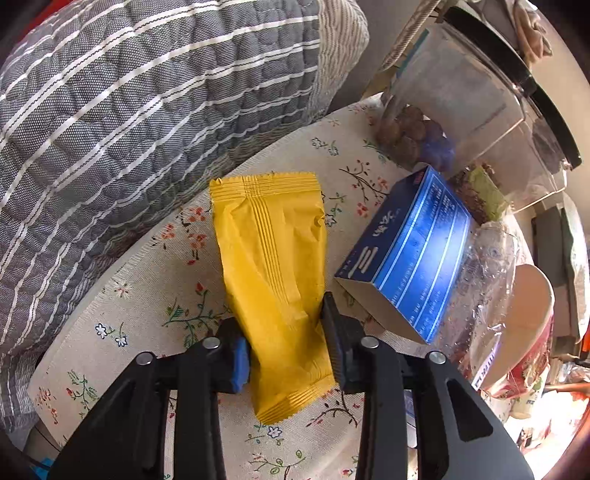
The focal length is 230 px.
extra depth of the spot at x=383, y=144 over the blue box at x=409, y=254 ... 7.0 cm
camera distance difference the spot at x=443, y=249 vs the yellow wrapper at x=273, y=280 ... 2.1 cm
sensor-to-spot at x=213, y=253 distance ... 12.7 cm
